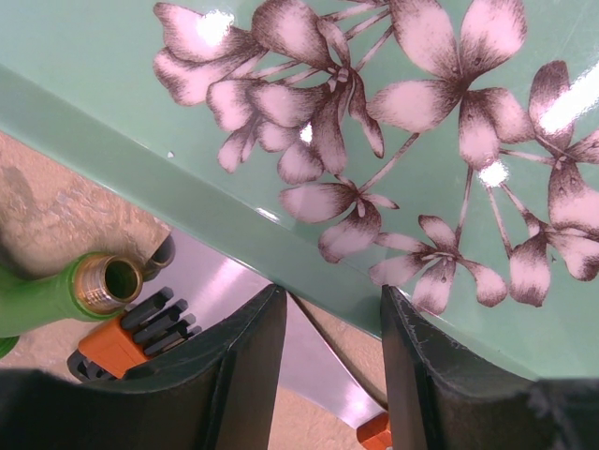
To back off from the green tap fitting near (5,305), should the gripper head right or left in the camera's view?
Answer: Right
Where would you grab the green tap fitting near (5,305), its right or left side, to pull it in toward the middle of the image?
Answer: Right
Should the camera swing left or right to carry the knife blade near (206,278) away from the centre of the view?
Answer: Right
